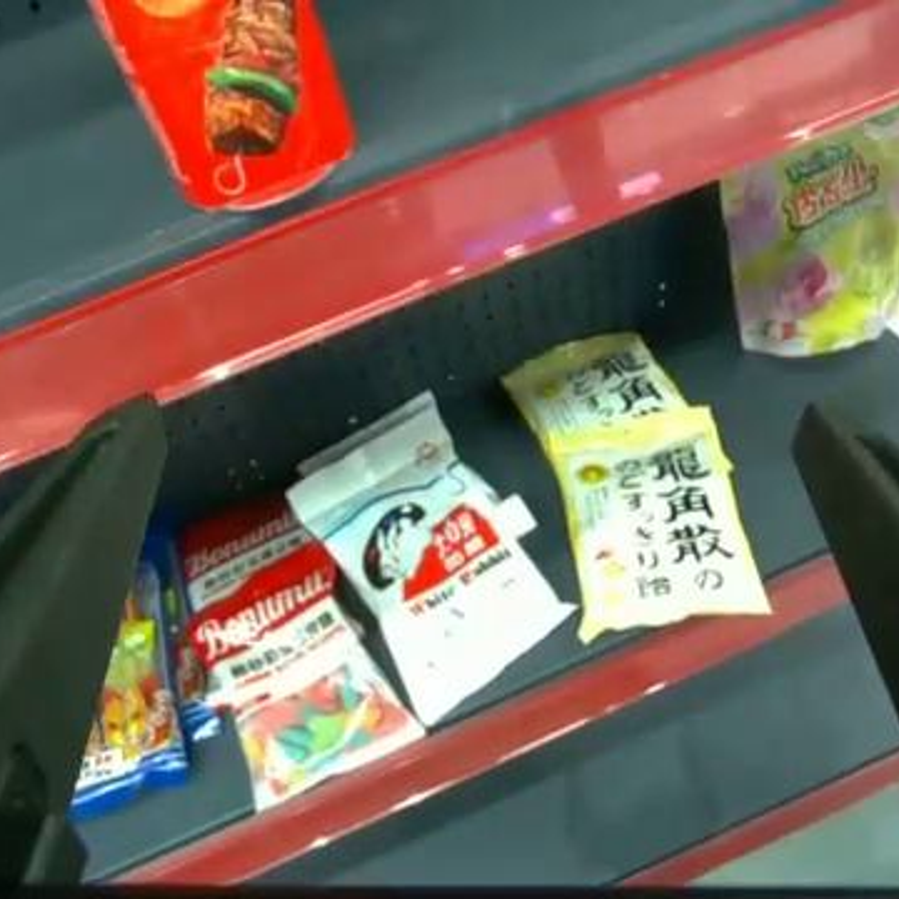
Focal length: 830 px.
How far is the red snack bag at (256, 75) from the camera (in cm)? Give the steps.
Real size ~ 6.0 cm
Endpoints: (148, 115), (326, 50)
Size in pixels = sqrt((326 - 148)**2 + (115 - 50)**2) = 189 px
Depth = focal length * real size / size in pixels = 830 * 6.0 / 189 = 26.3 cm
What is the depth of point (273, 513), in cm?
72.7
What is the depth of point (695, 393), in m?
0.727
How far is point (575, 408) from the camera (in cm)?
71.9
